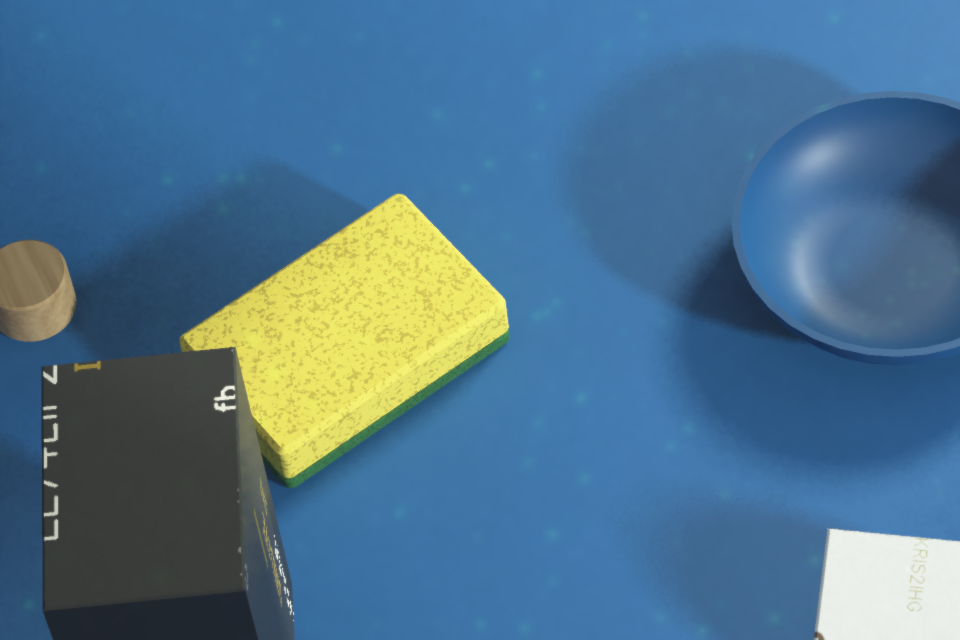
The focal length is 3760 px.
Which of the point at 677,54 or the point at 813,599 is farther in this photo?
the point at 677,54

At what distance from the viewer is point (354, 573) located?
1335 mm

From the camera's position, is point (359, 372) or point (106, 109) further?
point (106, 109)

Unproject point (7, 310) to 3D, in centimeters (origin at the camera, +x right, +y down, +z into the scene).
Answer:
(-17.4, -0.4, 138.5)

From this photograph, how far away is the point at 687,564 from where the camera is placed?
1.327 m

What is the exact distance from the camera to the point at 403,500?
1.350 meters

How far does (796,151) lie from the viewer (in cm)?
139.7

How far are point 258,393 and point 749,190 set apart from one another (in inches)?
7.71

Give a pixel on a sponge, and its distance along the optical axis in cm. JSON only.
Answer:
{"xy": [354, 336], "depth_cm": 136.0}

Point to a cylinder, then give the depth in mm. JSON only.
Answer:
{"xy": [34, 291], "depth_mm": 1386}

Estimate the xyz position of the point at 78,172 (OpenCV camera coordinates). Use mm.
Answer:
(-154, -57, 1443)

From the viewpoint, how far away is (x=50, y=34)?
1482 millimetres

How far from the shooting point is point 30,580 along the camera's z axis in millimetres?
1344

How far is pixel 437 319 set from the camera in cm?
136.2

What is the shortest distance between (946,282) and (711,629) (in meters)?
0.166

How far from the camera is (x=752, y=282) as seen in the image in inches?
53.30

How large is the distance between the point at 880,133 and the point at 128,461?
0.359 meters

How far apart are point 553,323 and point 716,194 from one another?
0.273 ft
